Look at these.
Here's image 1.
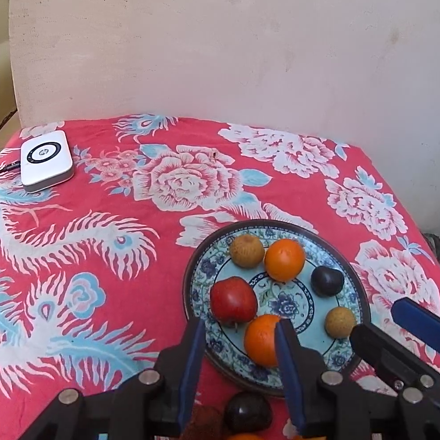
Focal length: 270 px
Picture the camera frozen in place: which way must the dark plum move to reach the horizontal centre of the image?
Left

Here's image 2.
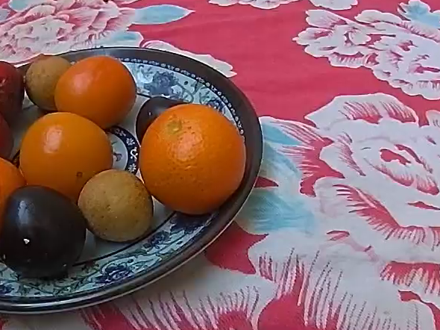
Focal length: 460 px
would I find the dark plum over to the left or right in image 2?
Left

